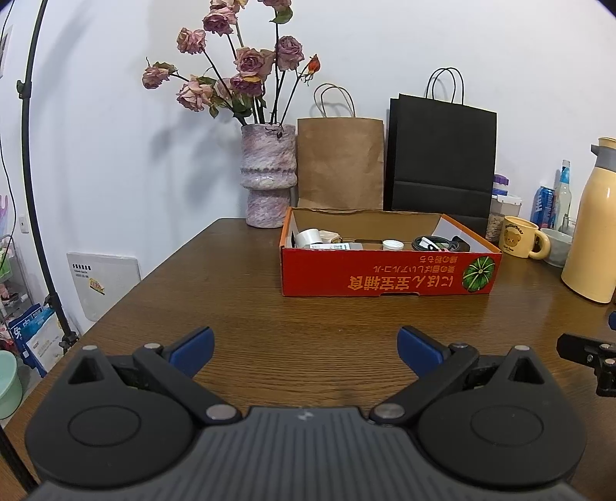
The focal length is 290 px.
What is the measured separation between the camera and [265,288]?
1.298 ft

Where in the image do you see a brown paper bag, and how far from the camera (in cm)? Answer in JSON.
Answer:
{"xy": [341, 164], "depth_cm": 62.7}

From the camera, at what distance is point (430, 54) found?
55.0 cm

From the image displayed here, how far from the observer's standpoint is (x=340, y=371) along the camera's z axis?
252 mm

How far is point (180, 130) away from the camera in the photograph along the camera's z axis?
0.687 m

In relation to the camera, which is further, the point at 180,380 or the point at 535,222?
the point at 535,222

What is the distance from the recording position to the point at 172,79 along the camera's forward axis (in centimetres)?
63.0

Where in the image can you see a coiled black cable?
(433,243)

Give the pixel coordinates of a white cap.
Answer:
(393, 244)

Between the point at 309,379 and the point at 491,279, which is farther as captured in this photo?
the point at 491,279

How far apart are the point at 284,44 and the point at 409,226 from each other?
1.447 feet

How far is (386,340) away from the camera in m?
0.293

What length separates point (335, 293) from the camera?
37.2cm

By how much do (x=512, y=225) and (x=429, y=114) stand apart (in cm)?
30.9

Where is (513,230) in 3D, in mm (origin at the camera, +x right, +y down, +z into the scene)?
(467, -60, 527)

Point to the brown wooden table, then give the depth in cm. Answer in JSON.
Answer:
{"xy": [308, 339], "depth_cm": 29.4}

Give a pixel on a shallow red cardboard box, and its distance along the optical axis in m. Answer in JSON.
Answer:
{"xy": [389, 276], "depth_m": 0.361}

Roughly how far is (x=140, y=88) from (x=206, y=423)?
3.029ft

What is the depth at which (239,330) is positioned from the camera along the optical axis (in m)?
0.305

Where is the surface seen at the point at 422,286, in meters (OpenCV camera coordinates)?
(0.159, 0.040, 0.370)

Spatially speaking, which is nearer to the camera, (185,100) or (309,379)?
(309,379)

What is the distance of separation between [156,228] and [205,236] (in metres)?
0.321

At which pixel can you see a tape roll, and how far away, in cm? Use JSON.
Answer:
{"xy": [310, 236], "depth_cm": 46.5}
